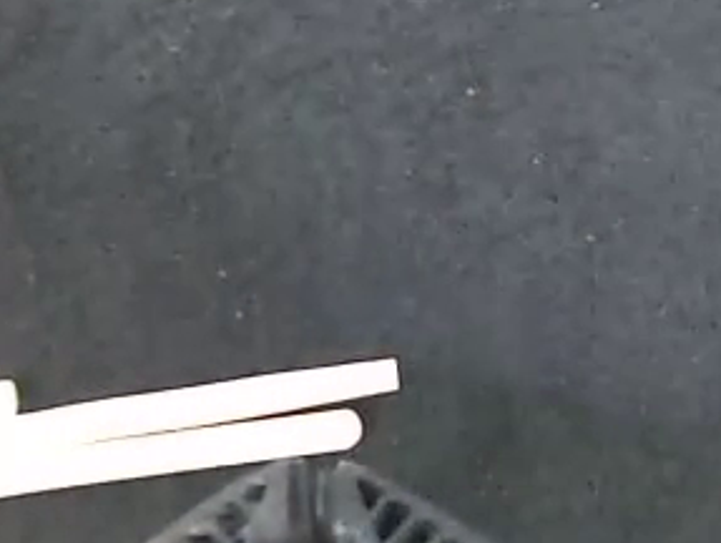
camera-to-pixel 712,56 distance ... 18.1cm
camera-to-pixel 28,126 distance ... 18.4cm
camera-to-pixel 272,182 distance ... 17.8cm
camera-to-pixel 614,310 distance ... 16.8cm
